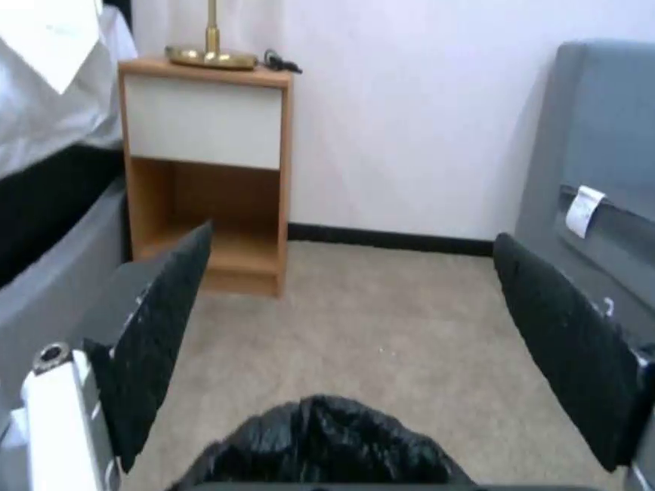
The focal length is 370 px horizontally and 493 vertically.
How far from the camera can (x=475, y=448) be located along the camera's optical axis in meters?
0.692

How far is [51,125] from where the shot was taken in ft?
2.065

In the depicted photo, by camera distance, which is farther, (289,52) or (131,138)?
(289,52)

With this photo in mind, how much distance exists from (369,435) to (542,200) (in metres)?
1.103

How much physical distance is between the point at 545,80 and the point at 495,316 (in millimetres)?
611

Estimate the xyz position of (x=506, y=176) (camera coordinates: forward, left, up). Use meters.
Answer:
(1.279, -0.622, 0.180)

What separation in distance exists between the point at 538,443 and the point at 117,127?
42.57 inches

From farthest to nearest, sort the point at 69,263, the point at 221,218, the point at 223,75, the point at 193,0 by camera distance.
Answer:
the point at 221,218 > the point at 193,0 > the point at 223,75 > the point at 69,263

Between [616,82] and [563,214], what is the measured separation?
344 millimetres

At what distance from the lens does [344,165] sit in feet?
4.100

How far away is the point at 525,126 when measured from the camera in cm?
123.1

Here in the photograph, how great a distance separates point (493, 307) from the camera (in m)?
1.094

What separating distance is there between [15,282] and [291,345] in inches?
20.68

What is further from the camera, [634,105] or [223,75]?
[634,105]

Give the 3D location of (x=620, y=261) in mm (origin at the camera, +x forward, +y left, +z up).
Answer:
(837, -667, -28)

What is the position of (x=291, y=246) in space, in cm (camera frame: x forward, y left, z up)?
(126.8, 12.0, -0.3)

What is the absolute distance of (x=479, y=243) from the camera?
4.406 feet

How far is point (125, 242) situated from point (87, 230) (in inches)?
6.76

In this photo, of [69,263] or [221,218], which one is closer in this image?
[69,263]

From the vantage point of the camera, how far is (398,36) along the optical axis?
3.736 feet

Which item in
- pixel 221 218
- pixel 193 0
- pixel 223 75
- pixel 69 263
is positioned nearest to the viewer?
pixel 69 263

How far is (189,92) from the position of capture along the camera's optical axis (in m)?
0.849

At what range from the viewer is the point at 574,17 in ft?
3.723
